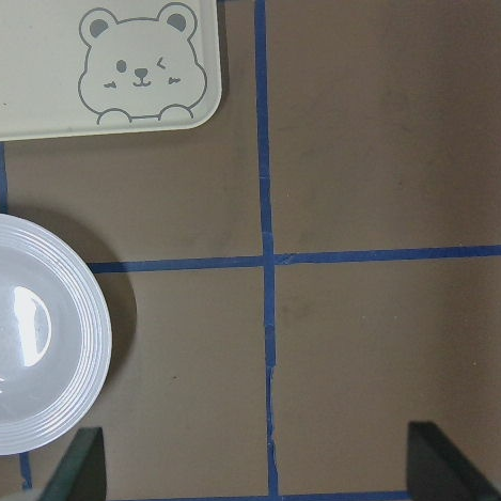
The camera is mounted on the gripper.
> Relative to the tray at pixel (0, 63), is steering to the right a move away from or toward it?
Away from.
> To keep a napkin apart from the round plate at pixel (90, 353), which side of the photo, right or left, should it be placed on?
Right.
